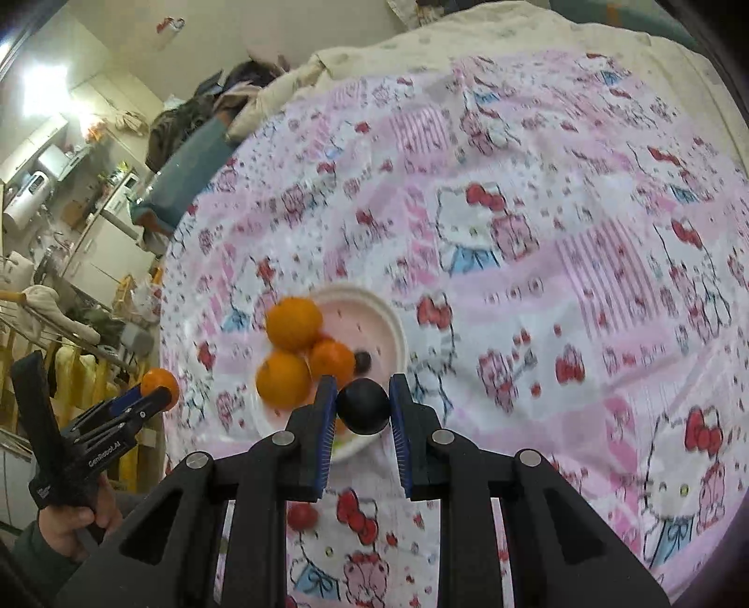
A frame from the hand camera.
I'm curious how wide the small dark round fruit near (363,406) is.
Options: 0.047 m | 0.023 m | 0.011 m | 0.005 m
0.023 m
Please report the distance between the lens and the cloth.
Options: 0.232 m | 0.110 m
0.232 m
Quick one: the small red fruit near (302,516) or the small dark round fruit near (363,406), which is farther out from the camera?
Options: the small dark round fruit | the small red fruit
the small red fruit
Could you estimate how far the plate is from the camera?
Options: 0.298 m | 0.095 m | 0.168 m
0.298 m
